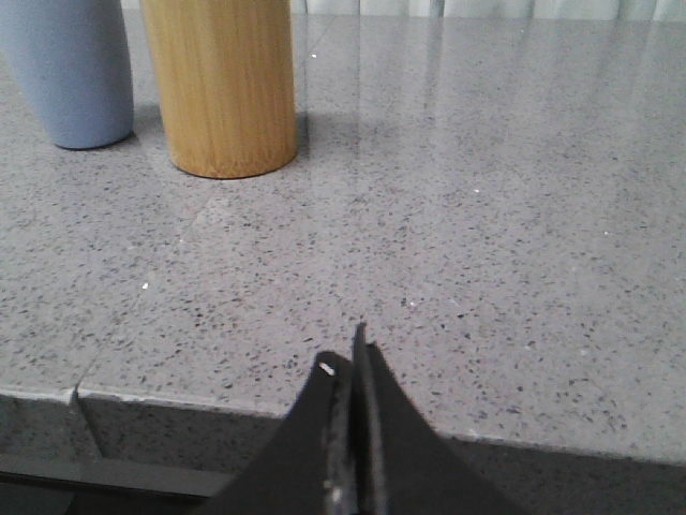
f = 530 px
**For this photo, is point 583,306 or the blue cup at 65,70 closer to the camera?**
point 583,306

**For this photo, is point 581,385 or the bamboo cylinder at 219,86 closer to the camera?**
point 581,385

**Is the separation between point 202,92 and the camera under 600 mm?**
yes

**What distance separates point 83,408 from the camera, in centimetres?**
~18.4 cm

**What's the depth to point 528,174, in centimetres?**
~31.7 cm

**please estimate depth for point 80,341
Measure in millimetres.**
~203 mm

